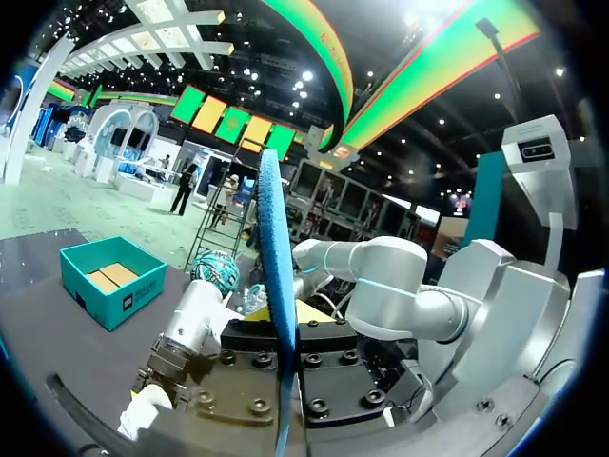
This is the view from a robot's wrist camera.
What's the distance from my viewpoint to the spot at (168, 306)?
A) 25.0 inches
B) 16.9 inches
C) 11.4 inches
A) 25.0 inches

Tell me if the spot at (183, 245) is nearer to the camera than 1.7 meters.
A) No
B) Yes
A) No

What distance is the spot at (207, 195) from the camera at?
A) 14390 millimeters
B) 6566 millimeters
B) 6566 millimeters

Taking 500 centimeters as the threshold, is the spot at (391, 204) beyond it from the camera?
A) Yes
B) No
B) No

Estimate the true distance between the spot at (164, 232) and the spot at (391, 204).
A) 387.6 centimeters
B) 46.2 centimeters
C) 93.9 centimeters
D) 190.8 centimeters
A) 387.6 centimeters

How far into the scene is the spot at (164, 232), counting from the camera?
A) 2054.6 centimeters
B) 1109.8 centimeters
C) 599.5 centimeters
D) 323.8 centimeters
D) 323.8 centimeters

